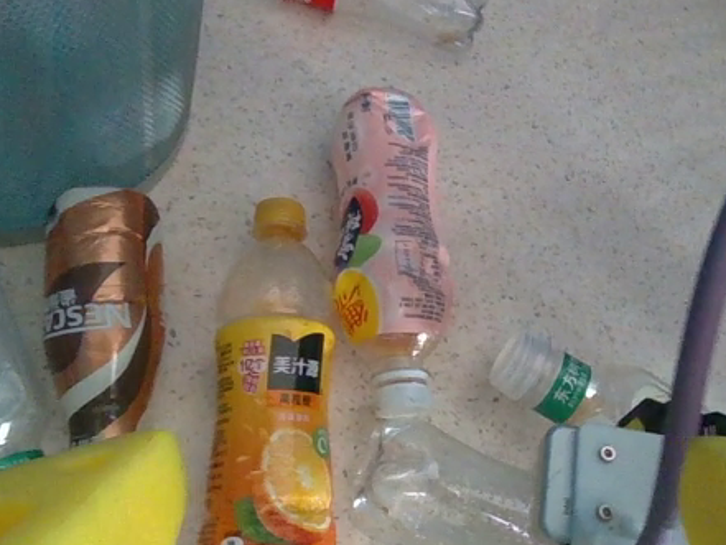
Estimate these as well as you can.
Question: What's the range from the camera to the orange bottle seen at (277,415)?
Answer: 309 millimetres.

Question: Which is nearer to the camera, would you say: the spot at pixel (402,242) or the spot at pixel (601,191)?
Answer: The spot at pixel (402,242).

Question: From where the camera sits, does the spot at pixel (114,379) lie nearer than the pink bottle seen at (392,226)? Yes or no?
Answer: Yes.

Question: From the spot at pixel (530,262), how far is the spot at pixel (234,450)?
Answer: 248 millimetres.

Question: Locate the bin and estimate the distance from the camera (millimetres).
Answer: (45,55), 262 millimetres

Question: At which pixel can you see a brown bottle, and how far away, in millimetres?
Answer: (101,308), 314 millimetres

